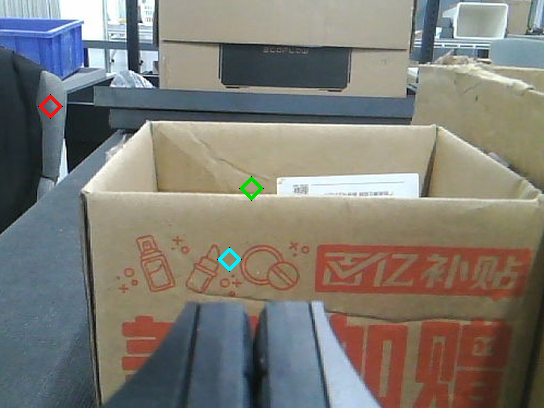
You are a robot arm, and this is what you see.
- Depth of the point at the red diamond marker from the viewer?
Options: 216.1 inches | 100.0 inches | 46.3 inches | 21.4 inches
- 46.3 inches
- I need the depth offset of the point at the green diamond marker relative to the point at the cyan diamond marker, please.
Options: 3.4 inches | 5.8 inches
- 5.8 inches
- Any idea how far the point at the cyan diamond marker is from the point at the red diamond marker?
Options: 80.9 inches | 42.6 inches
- 42.6 inches
